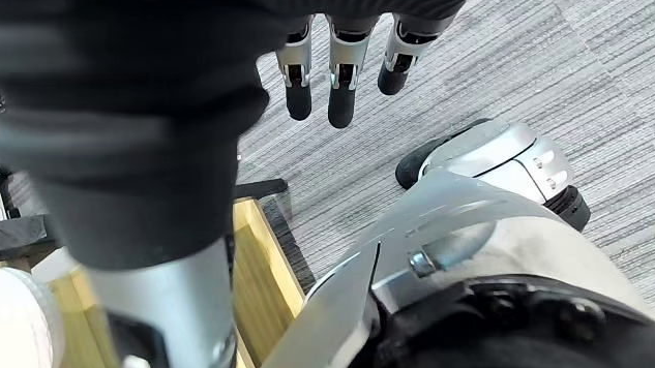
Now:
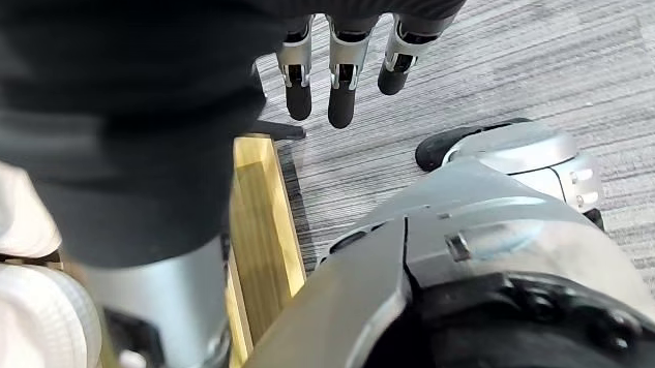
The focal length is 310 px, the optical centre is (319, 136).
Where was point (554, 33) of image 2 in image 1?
[487, 36]
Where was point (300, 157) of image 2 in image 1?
[287, 208]
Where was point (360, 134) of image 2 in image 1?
[339, 171]
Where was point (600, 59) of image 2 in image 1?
[535, 49]
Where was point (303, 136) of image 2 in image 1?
[285, 187]
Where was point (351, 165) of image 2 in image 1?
[339, 203]
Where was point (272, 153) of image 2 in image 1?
[258, 213]
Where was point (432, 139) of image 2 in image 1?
[407, 158]
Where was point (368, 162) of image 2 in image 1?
[354, 196]
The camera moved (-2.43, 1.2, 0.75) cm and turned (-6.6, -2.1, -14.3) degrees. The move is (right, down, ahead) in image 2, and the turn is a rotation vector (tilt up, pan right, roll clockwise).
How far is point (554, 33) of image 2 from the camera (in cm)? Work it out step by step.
In image 1: (487, 36)
Lens distortion: small
With the camera's turn undone = (487, 36) rotated by (6.6, 2.1, 14.3) degrees = (534, 42)
Parallax in x = 534 - 554 = -20 px
Pixels from centre = 534 - 319 = 215 px
Depth = (focal length * move right - pixels from centre * move ahead) / parallax = (310 * (-2.43) - 215 * 0.75) / (-20) = (-753.3 - 161.25) / (-20) = -914.55 / (-20) = 45.7 cm
